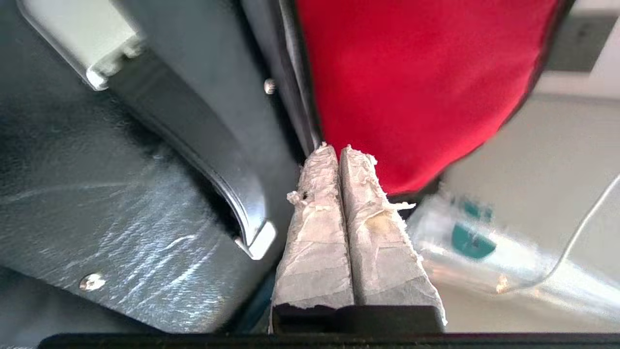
In this image, the depth of the spot at pixel (501, 258) is roughly 542 millimeters.
The z-distance from the camera to the spot at pixel (459, 321) is 657 millimeters.
The distance between the lens and the spot at pixel (519, 211) is 694 millimeters.
Measured from the camera, the spot at pixel (543, 177) is 703 millimeters away.
Between the spot at pixel (576, 41) and the spot at pixel (482, 288), the greater distance from the camera belongs to the spot at pixel (576, 41).
